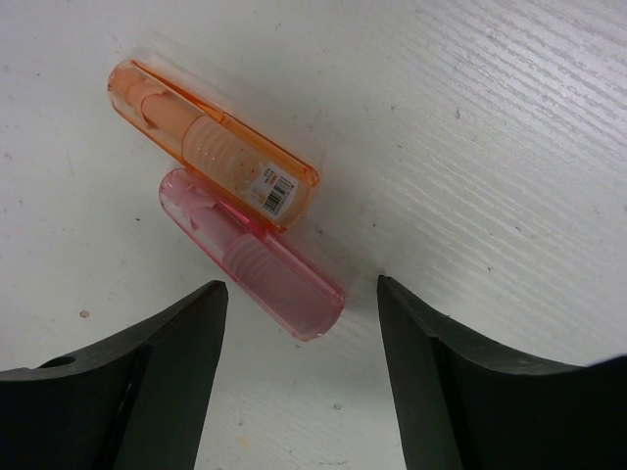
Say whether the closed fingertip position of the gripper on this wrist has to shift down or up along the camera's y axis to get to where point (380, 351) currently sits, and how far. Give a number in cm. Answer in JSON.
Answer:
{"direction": "down", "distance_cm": 2.7}

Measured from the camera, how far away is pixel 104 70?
0.14 metres

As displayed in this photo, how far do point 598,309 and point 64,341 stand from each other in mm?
238

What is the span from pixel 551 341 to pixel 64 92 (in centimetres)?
21.1

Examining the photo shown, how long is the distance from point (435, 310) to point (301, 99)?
3.26 inches

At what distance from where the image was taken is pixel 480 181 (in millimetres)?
131

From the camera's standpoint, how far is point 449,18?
0.12m

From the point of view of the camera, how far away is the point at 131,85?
13.6 cm

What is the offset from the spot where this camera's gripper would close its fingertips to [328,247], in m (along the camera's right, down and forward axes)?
(0.010, -0.016, 0.001)

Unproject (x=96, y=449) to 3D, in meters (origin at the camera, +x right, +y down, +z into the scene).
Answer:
(-0.037, 0.036, 0.065)

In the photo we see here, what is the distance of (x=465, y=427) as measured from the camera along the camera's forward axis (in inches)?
2.56

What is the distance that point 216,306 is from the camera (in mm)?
135

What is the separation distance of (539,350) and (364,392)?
0.07 metres

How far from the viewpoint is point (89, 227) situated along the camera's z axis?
0.558 ft

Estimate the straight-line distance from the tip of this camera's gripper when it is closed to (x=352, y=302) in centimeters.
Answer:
2.2

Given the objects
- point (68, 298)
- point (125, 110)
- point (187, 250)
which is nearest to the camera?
point (125, 110)

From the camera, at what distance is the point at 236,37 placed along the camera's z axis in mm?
132

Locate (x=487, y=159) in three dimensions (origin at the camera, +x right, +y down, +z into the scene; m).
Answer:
(0.057, -0.026, 0.128)

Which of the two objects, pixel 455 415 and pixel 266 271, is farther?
pixel 266 271

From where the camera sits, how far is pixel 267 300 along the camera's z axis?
0.15 metres

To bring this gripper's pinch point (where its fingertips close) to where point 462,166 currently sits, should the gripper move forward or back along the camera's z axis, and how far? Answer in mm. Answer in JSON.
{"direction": "back", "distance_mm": 19}

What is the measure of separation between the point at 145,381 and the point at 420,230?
10.0 cm

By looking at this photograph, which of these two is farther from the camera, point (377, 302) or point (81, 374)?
point (377, 302)

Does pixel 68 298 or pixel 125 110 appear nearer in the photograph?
pixel 125 110

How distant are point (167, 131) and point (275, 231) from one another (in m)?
0.05

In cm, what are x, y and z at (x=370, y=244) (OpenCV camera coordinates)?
(2.1, 0.2, 14.6)

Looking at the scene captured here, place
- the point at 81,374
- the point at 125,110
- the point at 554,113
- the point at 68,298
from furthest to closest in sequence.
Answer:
the point at 68,298 > the point at 125,110 > the point at 554,113 > the point at 81,374
